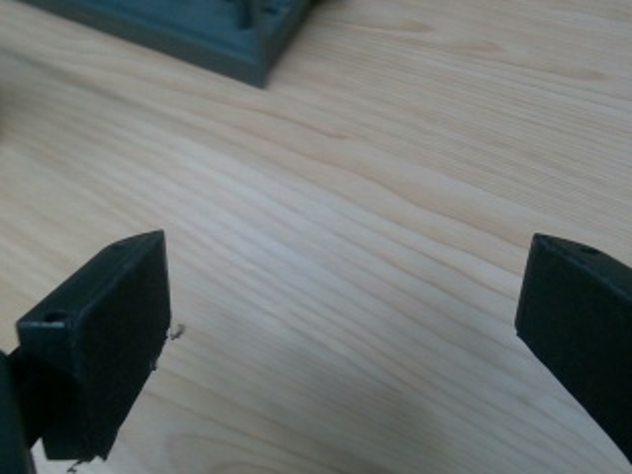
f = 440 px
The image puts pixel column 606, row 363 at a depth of 74 millimetres.
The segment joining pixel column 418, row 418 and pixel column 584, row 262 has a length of 69 millimetres.
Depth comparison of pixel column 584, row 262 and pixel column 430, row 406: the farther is pixel column 430, row 406.
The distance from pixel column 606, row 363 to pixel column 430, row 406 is 63 millimetres.
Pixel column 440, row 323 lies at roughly 142 millimetres from the camera.
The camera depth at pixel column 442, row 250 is 157 millimetres.
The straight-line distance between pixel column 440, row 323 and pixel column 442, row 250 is 28 millimetres.
